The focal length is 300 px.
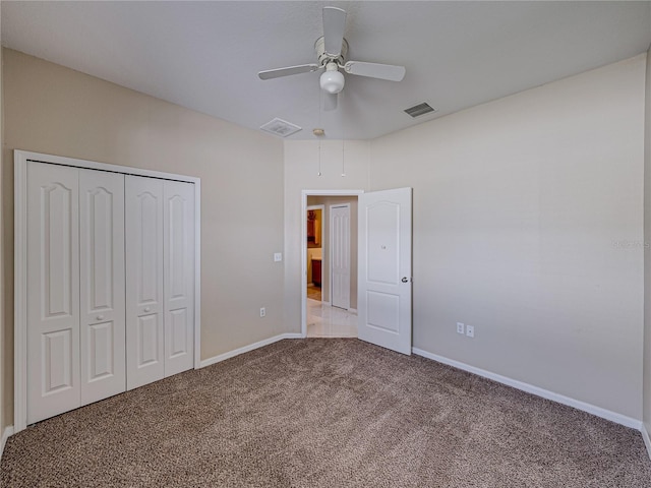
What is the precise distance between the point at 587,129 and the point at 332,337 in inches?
138

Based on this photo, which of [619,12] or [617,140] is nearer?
[619,12]

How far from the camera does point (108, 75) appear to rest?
2.45 m

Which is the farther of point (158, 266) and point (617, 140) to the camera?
point (158, 266)

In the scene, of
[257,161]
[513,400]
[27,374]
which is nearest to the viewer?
[27,374]

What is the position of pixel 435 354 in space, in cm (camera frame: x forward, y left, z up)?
(338, -126, -126)

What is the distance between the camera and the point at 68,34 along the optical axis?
1945 mm

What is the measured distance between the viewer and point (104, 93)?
8.25 ft

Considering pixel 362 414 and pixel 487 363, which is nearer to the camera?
pixel 362 414

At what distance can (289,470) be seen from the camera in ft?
5.85

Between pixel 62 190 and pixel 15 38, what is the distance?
39.9 inches

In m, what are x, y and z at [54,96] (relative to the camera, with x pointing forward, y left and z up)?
(2.27, 2.08, 1.14)

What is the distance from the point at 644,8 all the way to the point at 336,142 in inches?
112

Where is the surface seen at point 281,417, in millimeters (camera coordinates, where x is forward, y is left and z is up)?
(2301, 345, -1352)

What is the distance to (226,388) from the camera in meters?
2.74

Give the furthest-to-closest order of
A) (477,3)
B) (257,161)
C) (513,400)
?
(257,161) → (513,400) → (477,3)

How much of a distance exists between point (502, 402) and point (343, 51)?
3.05 meters

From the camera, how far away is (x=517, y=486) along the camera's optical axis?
167 centimetres

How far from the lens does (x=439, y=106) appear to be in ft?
9.86

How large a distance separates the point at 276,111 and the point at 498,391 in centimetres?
347

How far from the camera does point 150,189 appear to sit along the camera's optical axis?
278 centimetres

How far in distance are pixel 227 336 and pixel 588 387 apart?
3.42m

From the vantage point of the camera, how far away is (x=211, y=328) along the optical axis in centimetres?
327
